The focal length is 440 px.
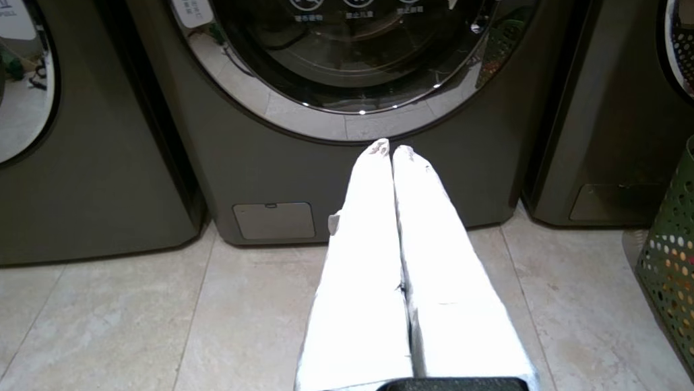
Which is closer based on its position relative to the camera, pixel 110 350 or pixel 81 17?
pixel 81 17

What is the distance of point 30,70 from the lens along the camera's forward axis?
26.55 inches

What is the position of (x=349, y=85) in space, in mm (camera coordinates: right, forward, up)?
(3, 724, 183)

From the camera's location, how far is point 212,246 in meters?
1.02

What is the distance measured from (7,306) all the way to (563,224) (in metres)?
1.22

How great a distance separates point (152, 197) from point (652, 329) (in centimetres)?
99.3

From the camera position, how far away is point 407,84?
28.54 inches

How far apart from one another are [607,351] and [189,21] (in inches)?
34.77

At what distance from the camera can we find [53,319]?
907mm

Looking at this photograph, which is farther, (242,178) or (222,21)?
(242,178)

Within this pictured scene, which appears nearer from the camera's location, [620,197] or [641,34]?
[641,34]

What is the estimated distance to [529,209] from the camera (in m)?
1.01

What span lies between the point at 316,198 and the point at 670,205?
63.2cm

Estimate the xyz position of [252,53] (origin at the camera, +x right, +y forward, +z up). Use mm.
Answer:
(-146, 671, 218)

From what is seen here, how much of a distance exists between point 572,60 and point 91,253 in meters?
1.05

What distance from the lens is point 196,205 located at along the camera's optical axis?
1.00 m

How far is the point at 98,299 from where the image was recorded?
0.93 m

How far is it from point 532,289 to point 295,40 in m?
0.66

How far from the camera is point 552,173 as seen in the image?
2.915 feet

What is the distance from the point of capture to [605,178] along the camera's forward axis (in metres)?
0.86

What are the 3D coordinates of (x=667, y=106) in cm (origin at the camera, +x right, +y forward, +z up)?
(55.1, 74.4, 15.4)
